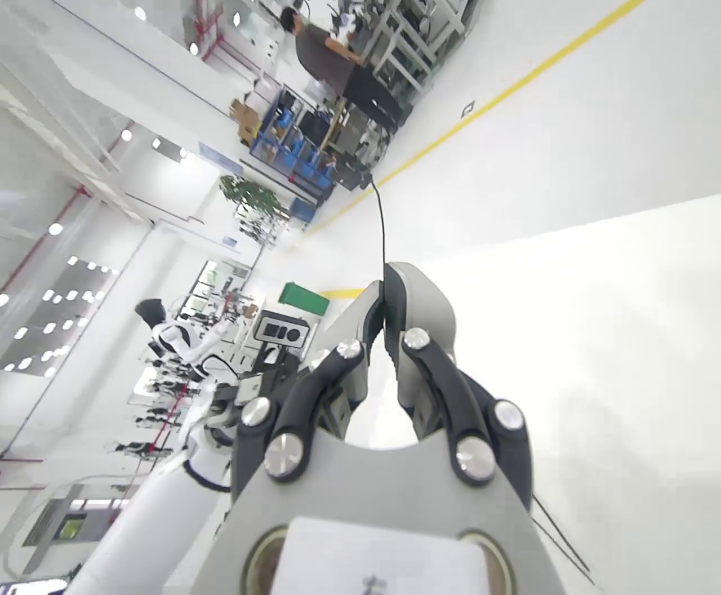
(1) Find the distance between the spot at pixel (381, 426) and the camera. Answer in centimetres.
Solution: 46.1cm
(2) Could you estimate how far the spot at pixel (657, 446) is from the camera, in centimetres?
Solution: 20.5cm
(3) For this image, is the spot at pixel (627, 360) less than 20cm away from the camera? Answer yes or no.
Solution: no
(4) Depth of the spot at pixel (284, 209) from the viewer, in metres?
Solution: 5.445m
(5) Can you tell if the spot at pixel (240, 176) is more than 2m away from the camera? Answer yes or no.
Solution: yes
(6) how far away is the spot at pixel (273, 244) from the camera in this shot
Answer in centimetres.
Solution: 623.4cm
